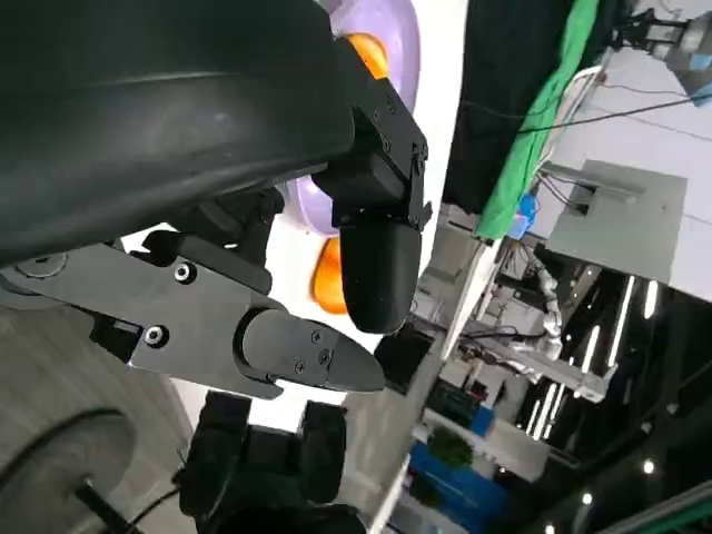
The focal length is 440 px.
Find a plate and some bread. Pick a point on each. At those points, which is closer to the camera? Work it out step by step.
Plate: pixel (403, 46), depth ≈ 38.9 cm
Bread: pixel (325, 279), depth ≈ 43.8 cm
Depths: 38.9 < 43.8
Answer: plate
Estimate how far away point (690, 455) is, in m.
3.296
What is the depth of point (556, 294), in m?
2.722
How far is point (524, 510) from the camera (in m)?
4.709
